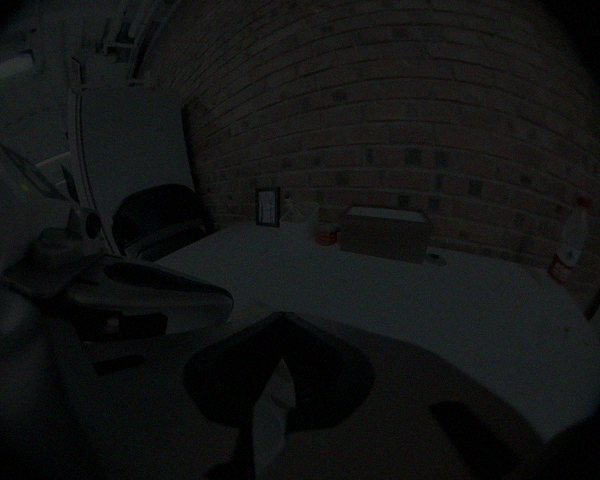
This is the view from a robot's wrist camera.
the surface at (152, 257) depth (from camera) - 0.520 m
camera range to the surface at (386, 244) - 0.331 m
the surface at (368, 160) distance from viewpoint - 0.383 m
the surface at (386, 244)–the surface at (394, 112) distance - 0.330 m
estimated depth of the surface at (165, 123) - 0.485 m
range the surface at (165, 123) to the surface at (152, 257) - 0.650 m
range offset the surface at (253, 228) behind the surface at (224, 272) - 0.247 m
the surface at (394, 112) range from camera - 0.298 m
